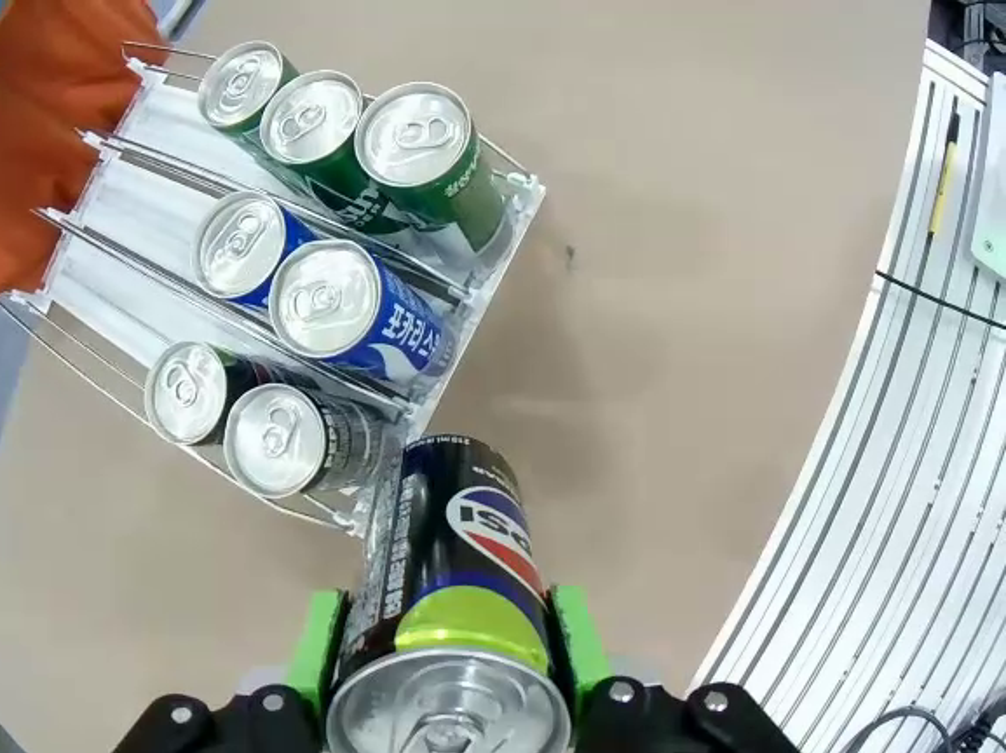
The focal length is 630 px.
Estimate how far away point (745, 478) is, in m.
0.35
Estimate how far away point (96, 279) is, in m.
0.45
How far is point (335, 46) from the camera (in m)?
0.42
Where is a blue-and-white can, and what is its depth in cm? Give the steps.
Pixel: (340, 309)
Endpoints: (347, 367), (379, 260)
Apparent span = √((379 - 347)² + (367 - 260)²) = 112 px
True span ≈ 4.8 cm
Distance = focal length · true span / apparent span = 630 · 4.8 / 112 = 27.0 cm
